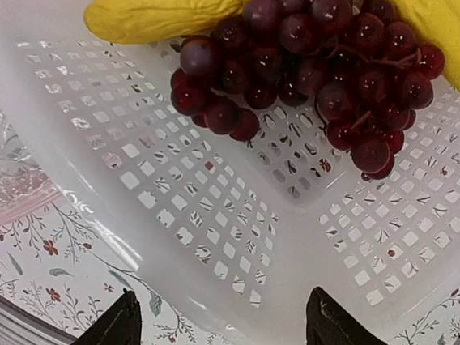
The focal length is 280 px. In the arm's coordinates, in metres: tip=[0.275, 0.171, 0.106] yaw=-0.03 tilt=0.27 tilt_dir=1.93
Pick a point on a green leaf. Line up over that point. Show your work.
Green leaf: pixel (13, 261)
Going straight down, the gripper lands at: (222, 304)
Gap right in the image ≈ -0.246 m
Gap up in the image ≈ -0.078 m (measured in the arm's xy plane; from this camera angle, the point appears above the landing spot)
Image right, in the arm's axes = (cos(yaw), sin(yaw)) = (cos(-0.03), sin(-0.03)) = (1.000, -0.030)
Image up, in the arm's axes = (-sin(yaw), cos(yaw)) = (0.030, 1.000)
Move = gap right × image right + gap up × image up = -0.246 × (1.000, -0.030) + (-0.078) × (0.030, 1.000) = (-0.248, -0.071) m
Goal = tip + move = (0.275, 0.171) + (-0.248, -0.071) = (0.027, 0.100) m
Length of the move = √((-0.248)² + (-0.071)²) = 0.258 m
Lined up before the move (within 0.02 m)? 0.258 ≥ 0.02, so no
